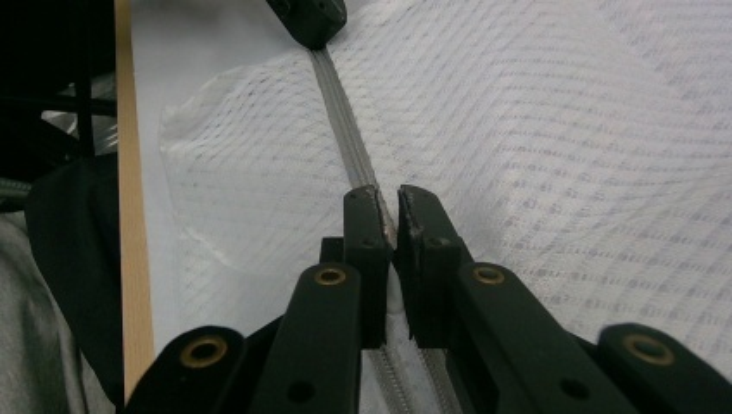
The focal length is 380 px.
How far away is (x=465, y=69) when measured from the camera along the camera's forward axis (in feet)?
0.47

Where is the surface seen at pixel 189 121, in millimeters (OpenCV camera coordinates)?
(-86, -43, 184)

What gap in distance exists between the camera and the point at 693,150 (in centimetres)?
10.9

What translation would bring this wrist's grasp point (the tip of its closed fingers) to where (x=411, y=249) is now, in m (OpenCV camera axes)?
(0.001, 0.001, -0.030)

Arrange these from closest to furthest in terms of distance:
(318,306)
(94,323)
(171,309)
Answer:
(318,306) < (171,309) < (94,323)

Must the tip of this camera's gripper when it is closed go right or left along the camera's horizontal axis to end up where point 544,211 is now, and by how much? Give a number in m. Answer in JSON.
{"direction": "right", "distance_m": 0.045}

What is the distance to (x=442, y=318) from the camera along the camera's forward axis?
7.9cm

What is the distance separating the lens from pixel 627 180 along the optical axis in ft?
0.36

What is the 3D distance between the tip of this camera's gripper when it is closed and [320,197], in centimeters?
3.9

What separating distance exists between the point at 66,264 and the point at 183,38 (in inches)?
5.86

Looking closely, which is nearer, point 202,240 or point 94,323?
point 202,240

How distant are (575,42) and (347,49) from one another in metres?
0.09

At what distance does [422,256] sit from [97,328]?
205mm

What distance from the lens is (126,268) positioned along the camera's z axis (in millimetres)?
187

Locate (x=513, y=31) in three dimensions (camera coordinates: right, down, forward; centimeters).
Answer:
(5.7, -6.8, 14.3)

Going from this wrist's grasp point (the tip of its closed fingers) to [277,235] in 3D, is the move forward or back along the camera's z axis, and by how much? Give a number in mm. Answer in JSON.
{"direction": "forward", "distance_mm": 27}

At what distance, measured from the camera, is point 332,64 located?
0.556ft

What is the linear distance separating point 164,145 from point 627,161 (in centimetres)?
19.1

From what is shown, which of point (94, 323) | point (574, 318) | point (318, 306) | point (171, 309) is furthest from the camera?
point (94, 323)

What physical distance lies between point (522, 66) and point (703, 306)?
9.2 cm

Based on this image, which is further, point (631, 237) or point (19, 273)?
point (19, 273)

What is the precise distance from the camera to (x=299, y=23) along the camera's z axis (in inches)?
6.45

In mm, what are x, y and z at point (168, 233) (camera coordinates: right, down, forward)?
(-86, 11, 164)

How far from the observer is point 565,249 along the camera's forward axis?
109mm

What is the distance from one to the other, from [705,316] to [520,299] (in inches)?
2.66

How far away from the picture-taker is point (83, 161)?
262mm

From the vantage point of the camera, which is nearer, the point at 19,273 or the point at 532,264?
the point at 532,264
